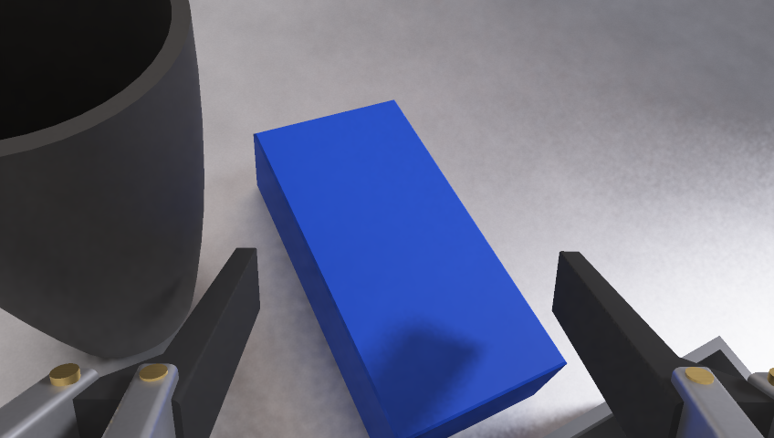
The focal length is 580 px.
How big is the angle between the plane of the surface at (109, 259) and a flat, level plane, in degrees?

85

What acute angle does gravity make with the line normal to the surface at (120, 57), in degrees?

85

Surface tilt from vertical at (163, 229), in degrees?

5

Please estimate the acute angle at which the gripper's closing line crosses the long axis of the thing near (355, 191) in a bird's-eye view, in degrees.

64

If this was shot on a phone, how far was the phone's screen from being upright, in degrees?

54

